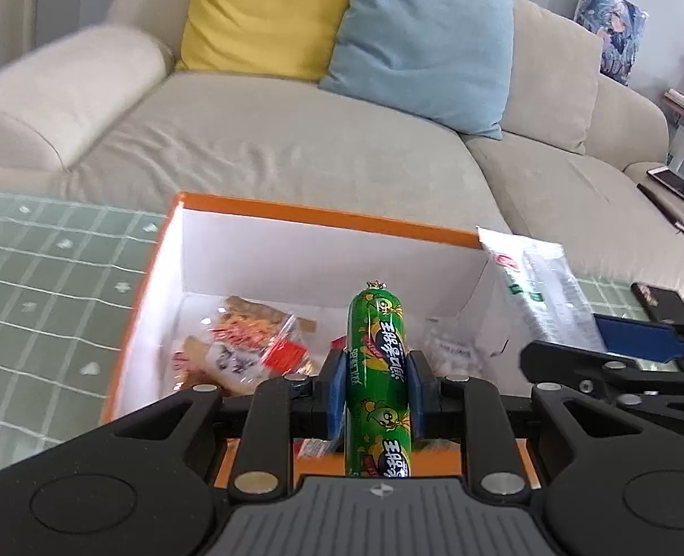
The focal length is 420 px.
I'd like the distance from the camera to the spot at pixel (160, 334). 29.2 centimetres
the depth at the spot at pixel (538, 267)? 19.2 centimetres
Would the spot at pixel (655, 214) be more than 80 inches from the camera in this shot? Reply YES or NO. NO
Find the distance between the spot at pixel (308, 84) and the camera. 90.6 centimetres
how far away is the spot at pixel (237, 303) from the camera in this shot 39.3 centimetres
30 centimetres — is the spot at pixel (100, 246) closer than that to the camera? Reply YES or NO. NO
